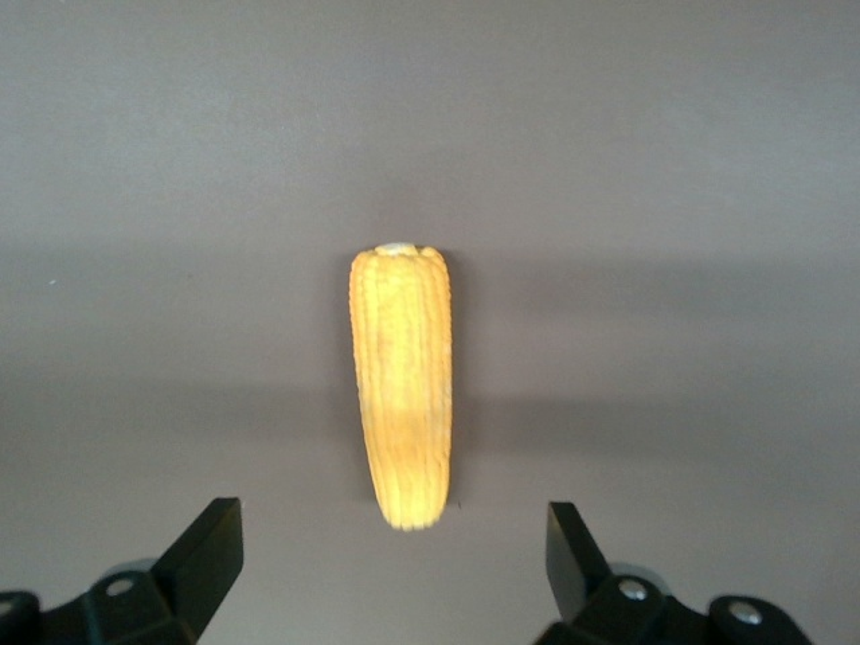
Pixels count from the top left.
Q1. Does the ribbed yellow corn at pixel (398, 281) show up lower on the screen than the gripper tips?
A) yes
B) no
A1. B

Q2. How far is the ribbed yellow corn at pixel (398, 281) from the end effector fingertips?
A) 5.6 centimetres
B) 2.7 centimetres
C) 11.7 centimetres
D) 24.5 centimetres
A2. C

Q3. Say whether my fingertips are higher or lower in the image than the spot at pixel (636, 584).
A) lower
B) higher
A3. B

